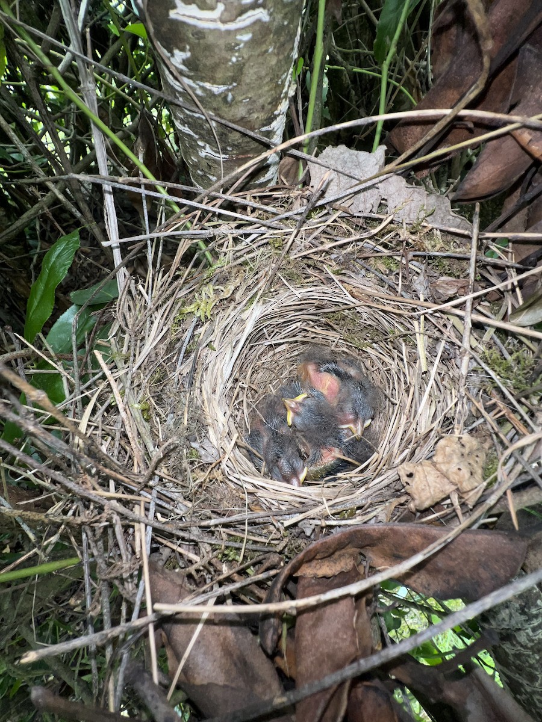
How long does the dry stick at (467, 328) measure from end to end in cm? About 8.0 cm
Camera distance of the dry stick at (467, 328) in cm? About 16.8 cm
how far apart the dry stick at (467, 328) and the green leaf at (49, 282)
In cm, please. About 15.4 cm
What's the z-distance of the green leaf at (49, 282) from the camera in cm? About 18.5 cm
